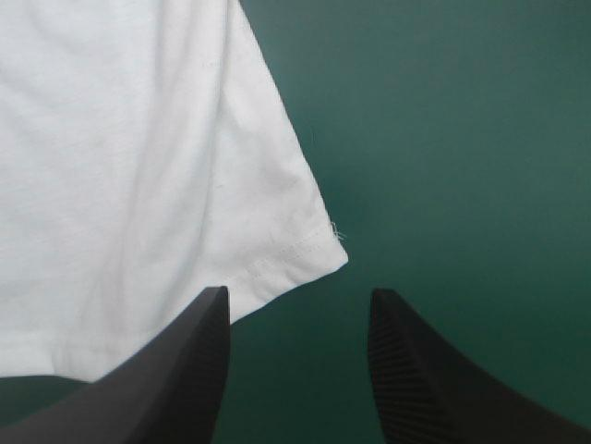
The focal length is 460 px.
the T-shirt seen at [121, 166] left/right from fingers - Left: 8.6 cm.
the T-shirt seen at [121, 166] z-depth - 22.2 cm.
